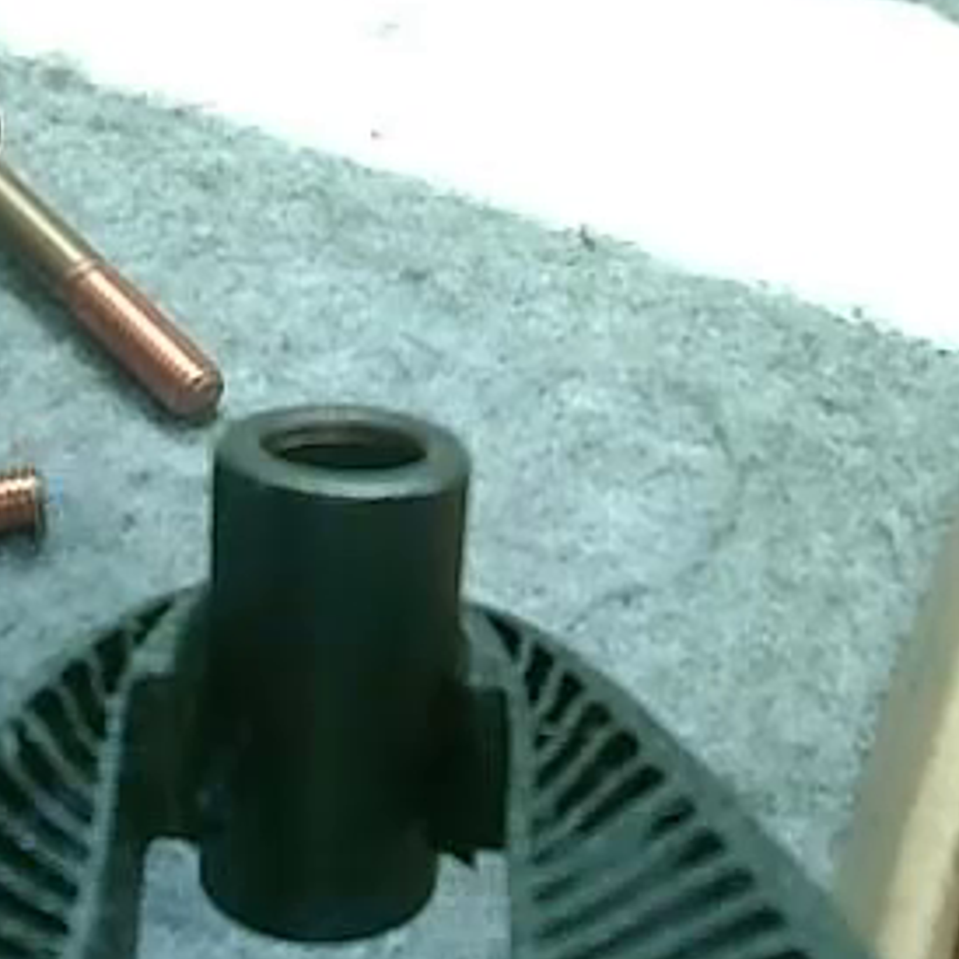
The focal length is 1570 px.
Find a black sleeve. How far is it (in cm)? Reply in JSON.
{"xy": [334, 551], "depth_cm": 11.2}
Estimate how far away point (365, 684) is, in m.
0.115
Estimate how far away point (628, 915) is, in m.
0.089
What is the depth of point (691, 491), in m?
0.234
